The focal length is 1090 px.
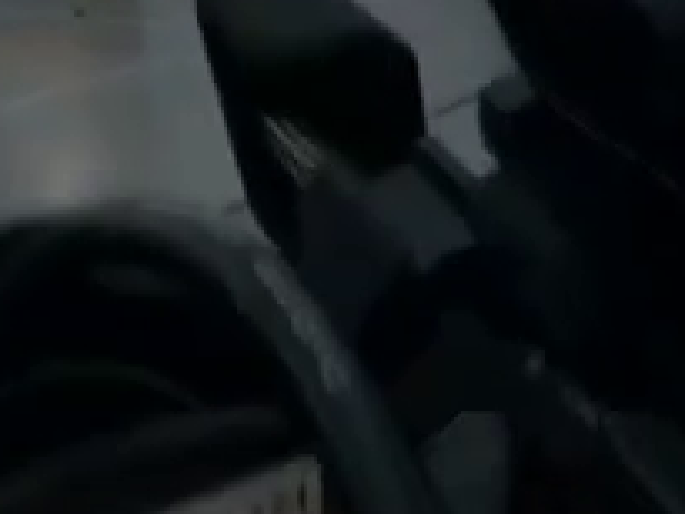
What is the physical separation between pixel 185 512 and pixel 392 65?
83 mm

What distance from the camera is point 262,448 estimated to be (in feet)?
0.48

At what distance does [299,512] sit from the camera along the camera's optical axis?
143 millimetres

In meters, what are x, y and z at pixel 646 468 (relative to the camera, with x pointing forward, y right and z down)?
(0.085, 0.024, 0.017)

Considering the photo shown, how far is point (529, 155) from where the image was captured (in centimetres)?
15.6

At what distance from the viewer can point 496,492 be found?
84 mm

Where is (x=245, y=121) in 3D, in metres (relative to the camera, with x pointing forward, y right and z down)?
(0.207, -0.018, -0.025)

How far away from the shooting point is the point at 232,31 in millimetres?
190

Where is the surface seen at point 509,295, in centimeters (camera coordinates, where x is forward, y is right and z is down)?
(15.0, 2.4, 0.5)

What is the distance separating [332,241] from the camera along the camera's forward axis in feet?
0.53

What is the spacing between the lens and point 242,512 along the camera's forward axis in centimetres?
14.4

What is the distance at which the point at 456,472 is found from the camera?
87 mm

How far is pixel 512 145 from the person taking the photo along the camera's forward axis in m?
0.16
